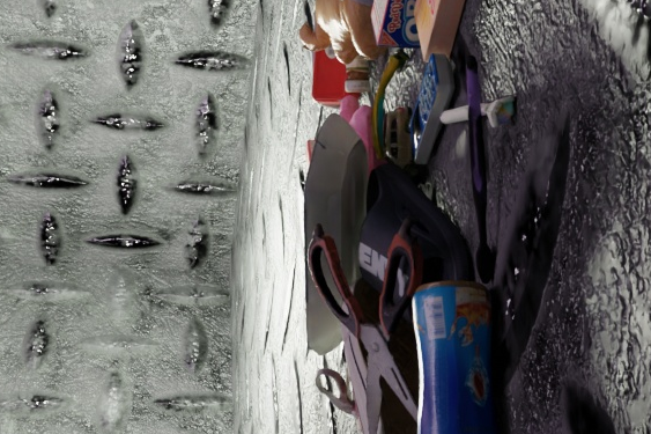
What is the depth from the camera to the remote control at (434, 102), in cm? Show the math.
Opposite edges: (445, 55), (415, 163)
Actual size across the view: about 11.1 cm
Apparent size = sqrt((445 - 415)^2 + (163 - 55)^2) = 112 px
Focal length: about 1060 px
Depth = focal length * actual size / apparent size = 1060 * 11.1 / 112 = 105.1 cm
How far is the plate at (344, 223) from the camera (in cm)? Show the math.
Opposite edges: (339, 116), (320, 354)
Actual size across the view: about 25.5 cm
Apparent size = sqrt((339 - 320)^2 + (354 - 116)^2) = 239 px
Depth = focal length * actual size / apparent size = 1060 * 25.5 / 239 = 113.1 cm
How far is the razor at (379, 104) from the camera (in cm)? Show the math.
Opposite edges: (402, 49), (376, 157)
Actual size across the view: about 12.6 cm
Apparent size = sqrt((402 - 376)^2 + (157 - 49)^2) = 111 px
Depth = focal length * actual size / apparent size = 1060 * 12.6 / 111 = 120.3 cm
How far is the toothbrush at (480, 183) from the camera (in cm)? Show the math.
Opposite edges: (472, 55), (486, 283)
Actual size across the view: about 18.6 cm
Apparent size = sqrt((486 - 472)^2 + (283 - 55)^2) = 228 px
Depth = focal length * actual size / apparent size = 1060 * 18.6 / 228 = 86.5 cm
